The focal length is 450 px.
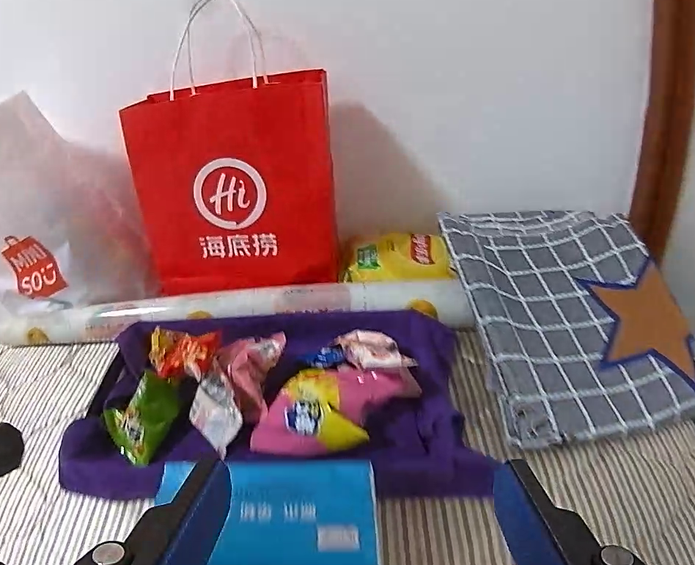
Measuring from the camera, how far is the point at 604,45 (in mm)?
487

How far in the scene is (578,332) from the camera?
433mm

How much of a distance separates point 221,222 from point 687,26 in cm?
67.2

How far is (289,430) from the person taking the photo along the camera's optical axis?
34.9 cm

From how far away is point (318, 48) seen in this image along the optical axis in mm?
511

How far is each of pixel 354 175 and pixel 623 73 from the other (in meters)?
0.42

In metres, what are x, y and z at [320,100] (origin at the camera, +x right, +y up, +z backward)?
(-0.027, 0.180, -0.421)

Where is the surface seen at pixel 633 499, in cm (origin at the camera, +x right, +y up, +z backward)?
(24.8, -17.8, -29.8)

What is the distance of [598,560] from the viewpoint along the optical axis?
0.06 meters

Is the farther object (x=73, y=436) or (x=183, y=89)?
(x=183, y=89)

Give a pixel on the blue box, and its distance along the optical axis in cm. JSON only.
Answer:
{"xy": [295, 527], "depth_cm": 24.7}

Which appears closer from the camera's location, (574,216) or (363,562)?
(363,562)

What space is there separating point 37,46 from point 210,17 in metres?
0.27

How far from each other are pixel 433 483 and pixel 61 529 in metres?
0.33

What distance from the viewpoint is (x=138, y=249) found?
55.8cm

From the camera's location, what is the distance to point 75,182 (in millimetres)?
472

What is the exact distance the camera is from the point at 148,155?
0.46 meters

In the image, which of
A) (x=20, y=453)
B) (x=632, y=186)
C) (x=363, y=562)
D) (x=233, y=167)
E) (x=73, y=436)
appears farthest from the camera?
(x=632, y=186)
